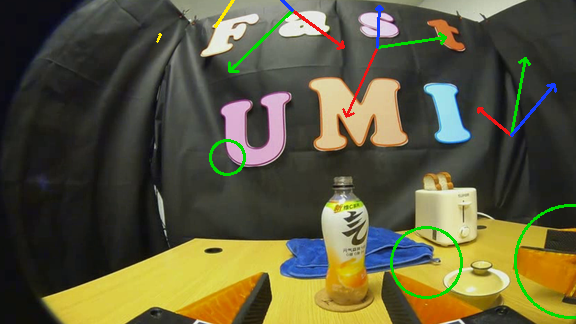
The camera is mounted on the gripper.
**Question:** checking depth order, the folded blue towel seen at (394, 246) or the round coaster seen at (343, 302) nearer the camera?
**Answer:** The round coaster

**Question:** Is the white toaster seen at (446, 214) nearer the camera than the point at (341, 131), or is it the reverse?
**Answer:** The white toaster seen at (446, 214)

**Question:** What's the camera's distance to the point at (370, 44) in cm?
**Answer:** 81.6 cm

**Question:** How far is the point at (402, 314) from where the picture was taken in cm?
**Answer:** 7.8 cm

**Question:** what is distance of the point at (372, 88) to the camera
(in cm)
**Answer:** 77.9 cm

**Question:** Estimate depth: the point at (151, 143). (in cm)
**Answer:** 78.5 cm

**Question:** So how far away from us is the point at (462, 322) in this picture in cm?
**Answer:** 4.5 cm

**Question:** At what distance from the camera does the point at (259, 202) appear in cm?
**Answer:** 78.0 cm

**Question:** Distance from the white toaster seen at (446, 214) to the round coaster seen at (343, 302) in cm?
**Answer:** 37.6 cm

